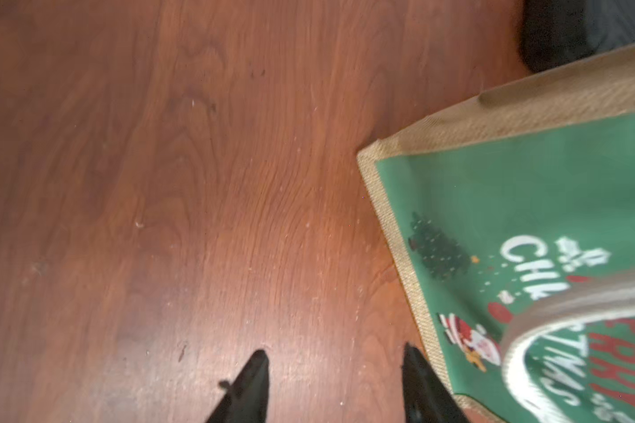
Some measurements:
The TCP must translate sideways to align with the canvas bag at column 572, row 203, by 10.5 centimeters right.
The estimated depth of the canvas bag from the camera is 13.5 centimeters.
